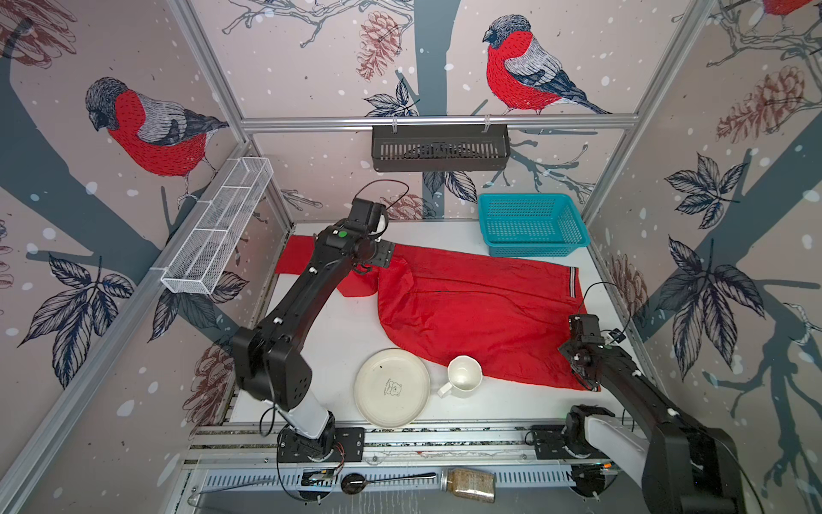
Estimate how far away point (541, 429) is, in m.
0.760
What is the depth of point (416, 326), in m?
0.942
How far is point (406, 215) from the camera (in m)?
1.287
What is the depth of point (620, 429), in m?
0.582
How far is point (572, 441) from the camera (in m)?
0.678
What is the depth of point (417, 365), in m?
0.864
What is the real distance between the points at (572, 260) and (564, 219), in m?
0.162
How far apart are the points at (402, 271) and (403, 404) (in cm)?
38.2
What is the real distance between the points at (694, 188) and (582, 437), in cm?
63.8
